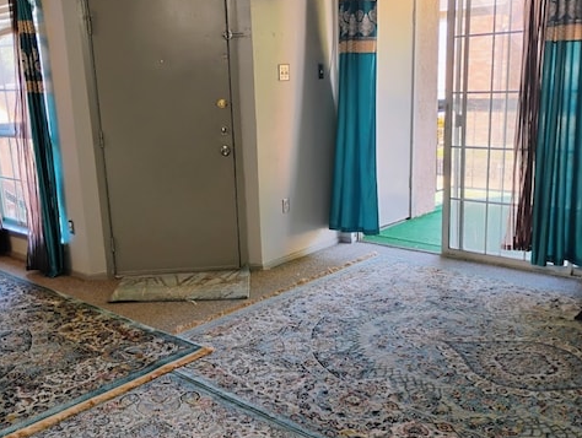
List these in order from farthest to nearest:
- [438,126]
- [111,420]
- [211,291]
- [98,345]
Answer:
[438,126], [211,291], [98,345], [111,420]

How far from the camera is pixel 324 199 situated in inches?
201

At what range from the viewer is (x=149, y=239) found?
4.50 metres

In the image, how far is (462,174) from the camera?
461 centimetres

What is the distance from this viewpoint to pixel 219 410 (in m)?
2.66

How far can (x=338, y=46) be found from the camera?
16.2 feet

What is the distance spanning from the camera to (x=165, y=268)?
455 centimetres

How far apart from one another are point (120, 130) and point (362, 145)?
5.93ft

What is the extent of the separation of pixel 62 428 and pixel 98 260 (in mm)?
2071

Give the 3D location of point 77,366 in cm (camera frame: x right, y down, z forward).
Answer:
(-107, 74, 309)

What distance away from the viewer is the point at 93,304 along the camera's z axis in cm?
397

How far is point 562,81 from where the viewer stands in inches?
153

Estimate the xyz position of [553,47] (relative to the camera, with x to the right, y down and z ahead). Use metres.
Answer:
(1.55, -1.02, 3.87)

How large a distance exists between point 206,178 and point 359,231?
1337 millimetres

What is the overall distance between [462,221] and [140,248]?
2.36 metres

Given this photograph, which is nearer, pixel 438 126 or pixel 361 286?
pixel 361 286

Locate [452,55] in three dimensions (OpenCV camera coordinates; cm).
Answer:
(111, -113, 445)

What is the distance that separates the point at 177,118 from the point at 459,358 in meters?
2.46

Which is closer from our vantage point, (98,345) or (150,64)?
(98,345)

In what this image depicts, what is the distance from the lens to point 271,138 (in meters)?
4.53

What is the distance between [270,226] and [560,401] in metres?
2.44

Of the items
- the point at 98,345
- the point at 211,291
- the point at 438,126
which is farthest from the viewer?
the point at 438,126

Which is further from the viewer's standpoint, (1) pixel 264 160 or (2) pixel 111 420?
(1) pixel 264 160
